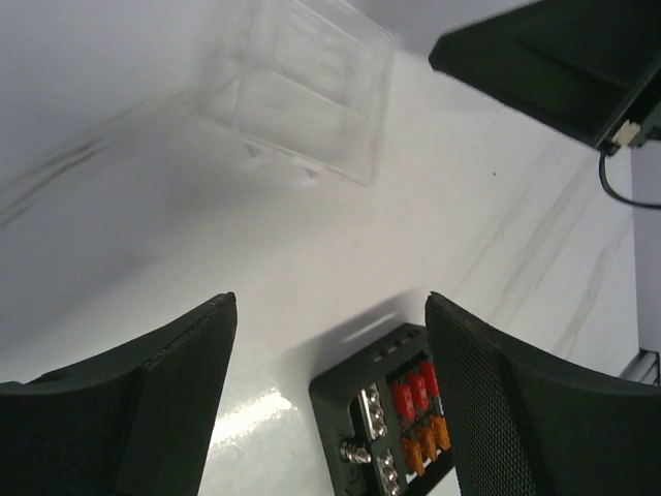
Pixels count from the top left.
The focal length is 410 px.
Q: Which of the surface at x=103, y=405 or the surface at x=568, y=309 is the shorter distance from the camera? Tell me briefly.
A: The surface at x=103, y=405 is the nearer one.
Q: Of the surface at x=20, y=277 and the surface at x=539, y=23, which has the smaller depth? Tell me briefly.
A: The surface at x=20, y=277 is in front.
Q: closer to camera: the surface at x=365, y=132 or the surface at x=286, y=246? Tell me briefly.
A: It looks like the surface at x=286, y=246 is nearer.
